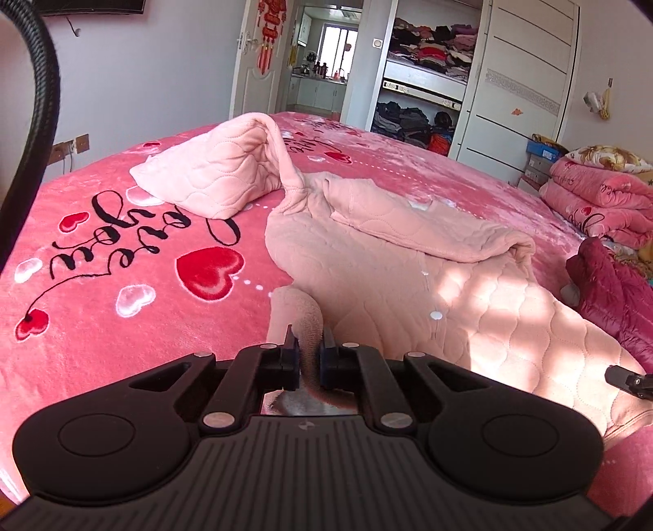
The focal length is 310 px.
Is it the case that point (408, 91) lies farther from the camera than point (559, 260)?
Yes.
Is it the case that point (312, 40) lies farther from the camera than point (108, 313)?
Yes.
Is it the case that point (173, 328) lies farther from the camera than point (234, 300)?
No.
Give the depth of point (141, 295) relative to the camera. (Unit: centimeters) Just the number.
26.5
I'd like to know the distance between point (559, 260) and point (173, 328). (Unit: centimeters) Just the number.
78.8
